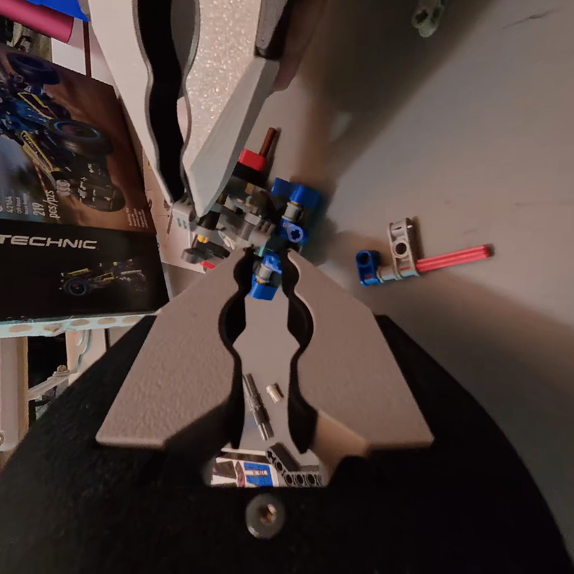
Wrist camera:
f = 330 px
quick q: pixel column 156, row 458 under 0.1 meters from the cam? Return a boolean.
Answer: true
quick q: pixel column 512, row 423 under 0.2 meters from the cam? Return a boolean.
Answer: true
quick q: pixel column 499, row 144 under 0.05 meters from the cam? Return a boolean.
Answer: false
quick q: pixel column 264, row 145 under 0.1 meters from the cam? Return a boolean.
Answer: false
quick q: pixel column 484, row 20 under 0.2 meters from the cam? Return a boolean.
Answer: true
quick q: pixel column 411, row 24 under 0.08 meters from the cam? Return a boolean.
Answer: false
